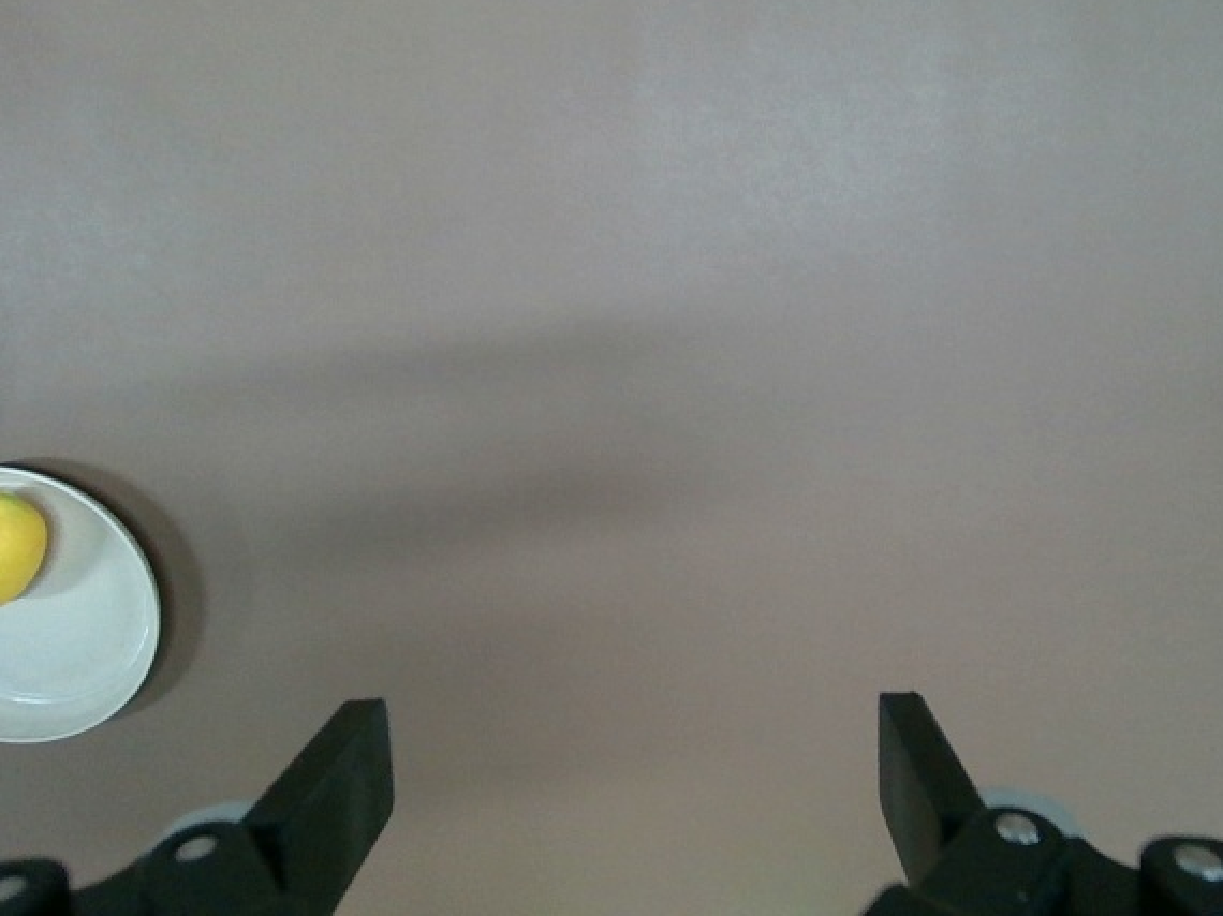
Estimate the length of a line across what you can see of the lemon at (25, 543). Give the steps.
Physical size ~ 5.9 cm
Edges: (25, 500), (25, 591)
Apparent size = 591 - 500 = 91 px
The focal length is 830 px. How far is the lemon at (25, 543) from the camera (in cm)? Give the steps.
Depth = focal length * physical size / apparent size = 830 * 5.9 / 91 = 53.8 cm
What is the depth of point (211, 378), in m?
0.544
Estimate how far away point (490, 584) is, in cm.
57.6
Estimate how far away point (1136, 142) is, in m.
0.529
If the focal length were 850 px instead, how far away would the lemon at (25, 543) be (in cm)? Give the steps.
Depth = focal length * physical size / apparent size = 850 * 5.9 / 91 = 55.1 cm
